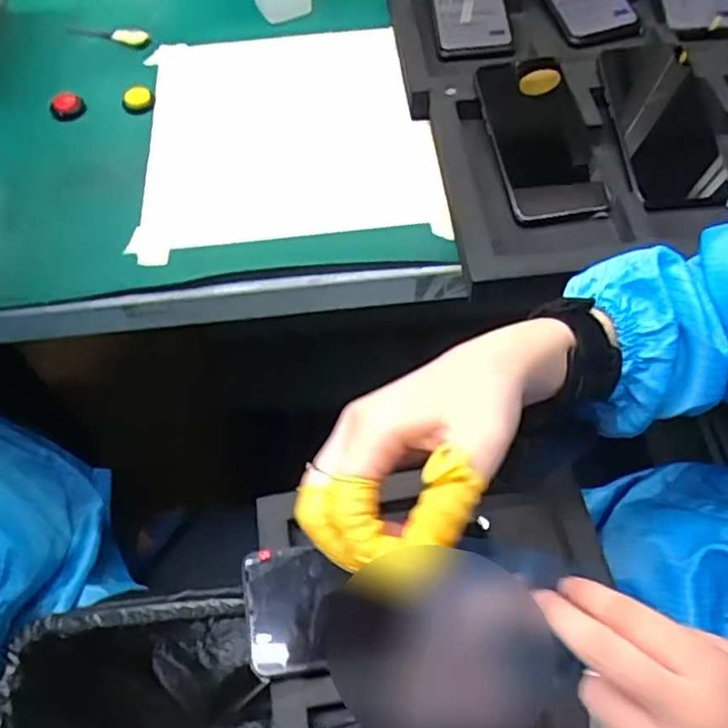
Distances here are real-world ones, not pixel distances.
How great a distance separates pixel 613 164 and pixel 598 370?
278 mm

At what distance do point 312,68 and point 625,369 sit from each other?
569 millimetres

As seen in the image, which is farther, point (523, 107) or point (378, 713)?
point (523, 107)

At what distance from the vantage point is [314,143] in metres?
0.834

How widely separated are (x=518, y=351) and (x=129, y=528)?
0.937m

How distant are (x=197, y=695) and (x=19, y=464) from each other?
11.04 inches

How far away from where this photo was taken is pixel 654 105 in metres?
0.899

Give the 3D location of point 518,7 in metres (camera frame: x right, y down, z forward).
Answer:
(0.158, -0.366, 0.685)

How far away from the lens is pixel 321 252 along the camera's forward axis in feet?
1.716

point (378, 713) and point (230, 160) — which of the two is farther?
point (230, 160)

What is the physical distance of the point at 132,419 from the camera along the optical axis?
1.074 meters

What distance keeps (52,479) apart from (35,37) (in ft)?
1.675

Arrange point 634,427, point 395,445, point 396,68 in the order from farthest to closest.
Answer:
1. point 396,68
2. point 634,427
3. point 395,445

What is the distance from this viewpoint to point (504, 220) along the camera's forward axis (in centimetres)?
52.1

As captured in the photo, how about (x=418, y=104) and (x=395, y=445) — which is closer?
(x=395, y=445)

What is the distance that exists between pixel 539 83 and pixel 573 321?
0.850m

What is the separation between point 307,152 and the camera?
848 millimetres

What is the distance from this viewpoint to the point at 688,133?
38.56 inches

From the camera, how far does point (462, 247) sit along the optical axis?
1.662ft

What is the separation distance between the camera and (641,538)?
0.490 metres

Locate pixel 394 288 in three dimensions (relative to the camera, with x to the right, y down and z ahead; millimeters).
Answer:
(24, -60, 528)

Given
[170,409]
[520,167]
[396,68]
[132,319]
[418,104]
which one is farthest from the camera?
[520,167]

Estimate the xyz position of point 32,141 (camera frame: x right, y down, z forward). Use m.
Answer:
(-0.325, -0.218, 0.655)
